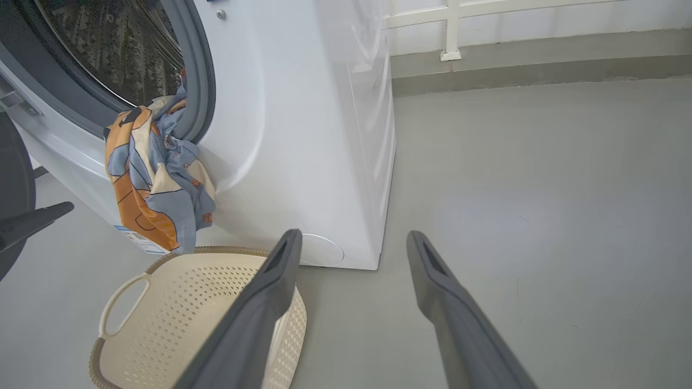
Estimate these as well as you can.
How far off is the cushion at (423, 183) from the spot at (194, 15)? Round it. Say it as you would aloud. Cushion not found
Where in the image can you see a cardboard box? No cardboard box in view
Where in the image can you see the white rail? (451, 33)
